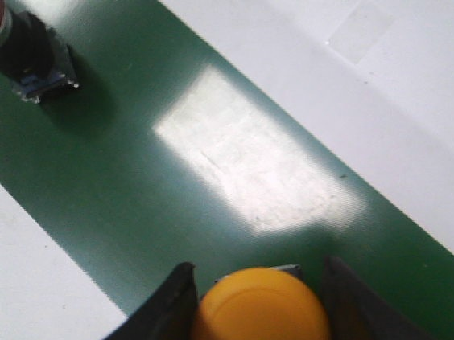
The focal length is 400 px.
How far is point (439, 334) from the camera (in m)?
0.209
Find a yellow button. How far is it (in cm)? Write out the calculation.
Location: (260, 333)
Opposite edges: (192, 326), (328, 326)
Apparent span = 328 - 192 = 136 px
Real span: about 3.3 cm
Depth = focal length * real span / apparent span = 400 * 3.3 / 136 = 9.7 cm
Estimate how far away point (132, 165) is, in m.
0.241
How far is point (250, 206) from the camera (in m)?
0.230
